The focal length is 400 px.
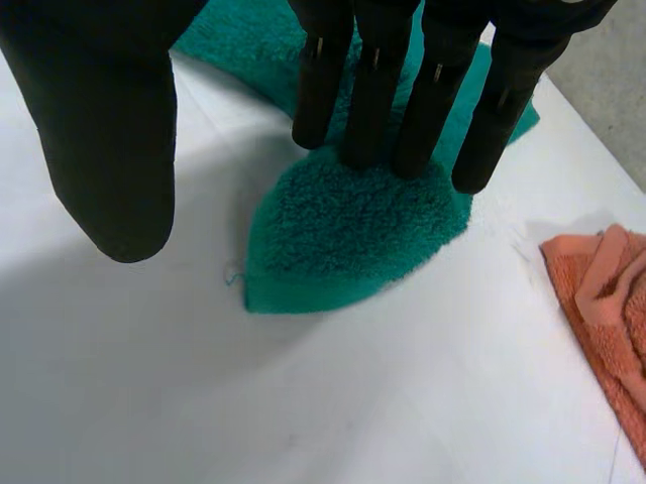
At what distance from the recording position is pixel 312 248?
6.04 inches

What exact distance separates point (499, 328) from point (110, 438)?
18.6 centimetres

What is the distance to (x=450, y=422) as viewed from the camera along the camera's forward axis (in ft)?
0.576

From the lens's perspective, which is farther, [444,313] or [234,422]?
[444,313]

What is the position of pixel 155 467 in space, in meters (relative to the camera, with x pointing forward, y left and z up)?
(0.124, 0.051, -0.072)

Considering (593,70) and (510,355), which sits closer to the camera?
(510,355)

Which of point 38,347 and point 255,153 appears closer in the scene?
point 38,347

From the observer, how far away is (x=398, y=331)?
179 millimetres

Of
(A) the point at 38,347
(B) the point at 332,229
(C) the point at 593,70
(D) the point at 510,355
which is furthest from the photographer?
(C) the point at 593,70

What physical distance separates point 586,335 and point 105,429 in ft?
0.843

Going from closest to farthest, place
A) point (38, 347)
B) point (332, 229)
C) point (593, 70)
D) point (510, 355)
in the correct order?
1. point (38, 347)
2. point (332, 229)
3. point (510, 355)
4. point (593, 70)

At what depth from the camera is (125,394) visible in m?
0.126

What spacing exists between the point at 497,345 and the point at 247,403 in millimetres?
135

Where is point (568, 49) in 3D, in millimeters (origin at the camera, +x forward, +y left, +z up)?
(521, -330, 250)

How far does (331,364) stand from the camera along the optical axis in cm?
15.9

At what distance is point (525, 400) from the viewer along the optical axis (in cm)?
20.0

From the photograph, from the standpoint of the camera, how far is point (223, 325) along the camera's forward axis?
14.6 centimetres

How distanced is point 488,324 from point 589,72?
483mm

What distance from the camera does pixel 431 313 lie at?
0.193m

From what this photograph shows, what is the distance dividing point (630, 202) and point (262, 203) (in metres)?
0.495

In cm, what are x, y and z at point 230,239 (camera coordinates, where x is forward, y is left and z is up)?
(15.7, 3.5, 0.0)

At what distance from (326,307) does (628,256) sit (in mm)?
267

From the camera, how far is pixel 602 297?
252mm
